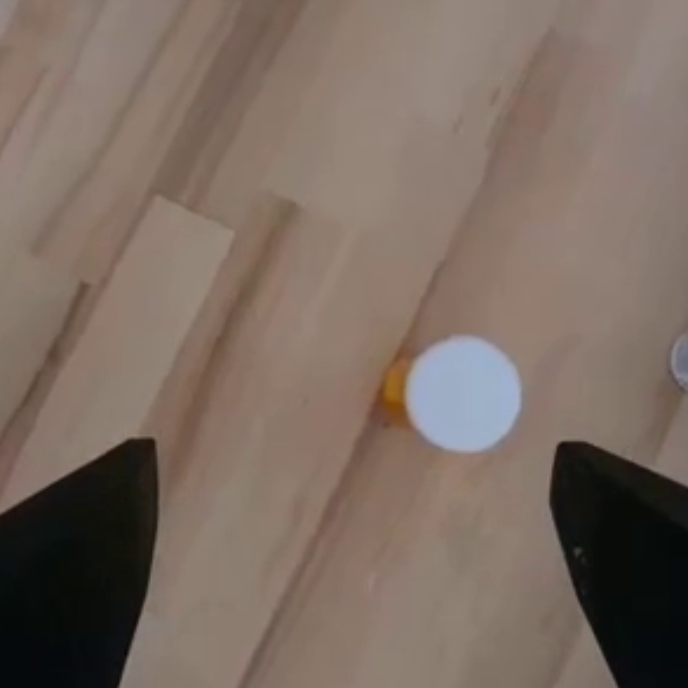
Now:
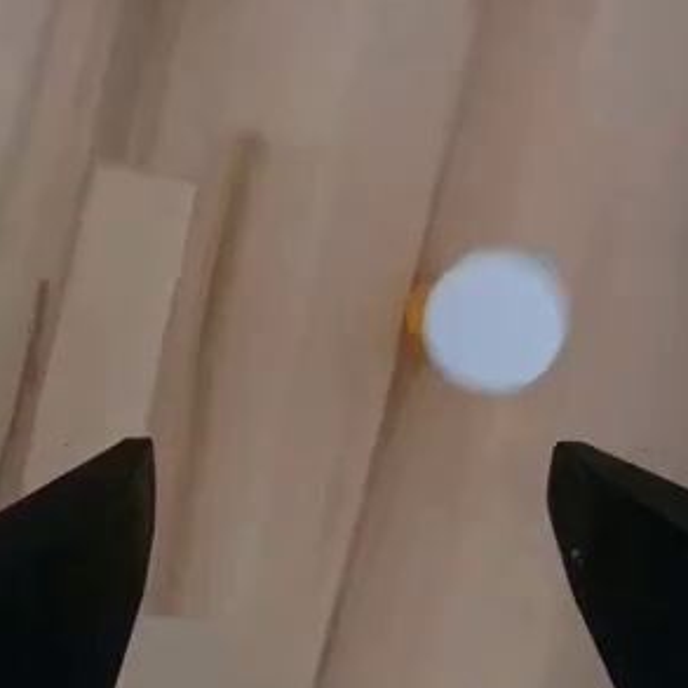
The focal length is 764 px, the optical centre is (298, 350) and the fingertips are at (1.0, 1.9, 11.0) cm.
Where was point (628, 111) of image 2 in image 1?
[596, 256]
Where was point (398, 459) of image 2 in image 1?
[353, 501]
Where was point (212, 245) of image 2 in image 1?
[236, 286]
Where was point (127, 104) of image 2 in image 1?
[195, 151]
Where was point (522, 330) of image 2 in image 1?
[487, 402]
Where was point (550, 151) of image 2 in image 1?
[530, 273]
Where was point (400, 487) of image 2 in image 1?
[350, 526]
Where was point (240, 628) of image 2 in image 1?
[182, 627]
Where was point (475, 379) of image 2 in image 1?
[441, 436]
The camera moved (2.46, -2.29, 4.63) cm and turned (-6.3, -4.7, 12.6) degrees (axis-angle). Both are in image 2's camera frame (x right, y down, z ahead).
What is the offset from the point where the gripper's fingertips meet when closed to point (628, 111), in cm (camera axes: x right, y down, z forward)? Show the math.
In image 1: (596, 256)
Lens distortion: small, but the point shifts too little to triangulate reliably
Depth ≈ 30.5 cm
Right of the camera = (x - centre x) · depth / focal length = (628 - 298) · 30.5 / 764 = 13.2 cm
Down from the camera = (y - centre y) · depth / focal length = (111 - 350) · 30.5 / 764 = -9.5 cm
Offset = (right, down, depth) - fingertips = (13.2, -9.5, 30.5) - (1.0, 1.9, 11.0) = (12.2, -11.4, 19.5) cm
If I closed now, would that point be between the fingertips? no
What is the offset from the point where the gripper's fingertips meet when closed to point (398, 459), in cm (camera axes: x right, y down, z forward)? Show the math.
In image 1: (353, 501)
Lens distortion: small
Corrected for the turn = (353, 501) rotated by (6.3, 4.7, -12.6) degrees = (437, 395)
Shift in y = 395 - 459 = -64 px
Pixels from centre = 395 - 350 = 45 px
Depth = (focal length · move down - pixels from centre · move ahead) / shift = (764 · (-2.29) - 45 · 4.63) / (-64) = (-1749.56 - 208.35) / (-64) = -1957.91 / (-64) = 30.6 cm
Right of the camera = (x - centre x) · depth / focal length = (398 - 298) · 30.6 / 764 = 4.0 cm
Down from the camera = (y - centre y) · depth / focal length = (459 - 350) · 30.6 / 764 = 4.4 cm
Offset = (right, down, depth) - fingertips = (4.0, 4.4, 30.6) - (1.0, 1.9, 11.0) = (3.0, 2.5, 19.6) cm
If I closed now, would that point be between the fingertips? no
